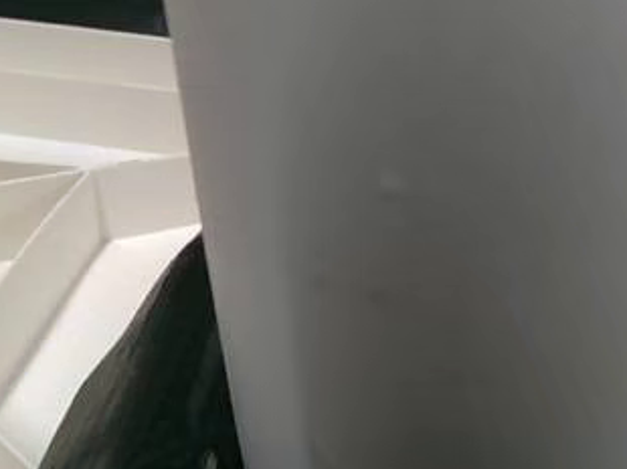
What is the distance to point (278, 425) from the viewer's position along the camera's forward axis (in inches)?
2.37

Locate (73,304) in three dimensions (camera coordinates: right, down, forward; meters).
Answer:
(-0.073, 0.021, 0.262)

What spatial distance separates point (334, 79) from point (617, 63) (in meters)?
0.02

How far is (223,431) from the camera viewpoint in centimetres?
6.3

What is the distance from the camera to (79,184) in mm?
274

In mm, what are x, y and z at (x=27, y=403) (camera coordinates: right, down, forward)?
(-76, 44, 230)

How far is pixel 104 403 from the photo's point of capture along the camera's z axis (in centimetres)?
6.5

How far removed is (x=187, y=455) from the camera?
0.200ft

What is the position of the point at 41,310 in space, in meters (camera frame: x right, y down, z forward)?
(-0.080, 0.022, 0.253)

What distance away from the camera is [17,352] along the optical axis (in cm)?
24.1

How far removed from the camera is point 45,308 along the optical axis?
0.26 meters

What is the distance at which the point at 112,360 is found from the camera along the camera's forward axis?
71 mm

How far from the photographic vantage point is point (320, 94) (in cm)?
5.3
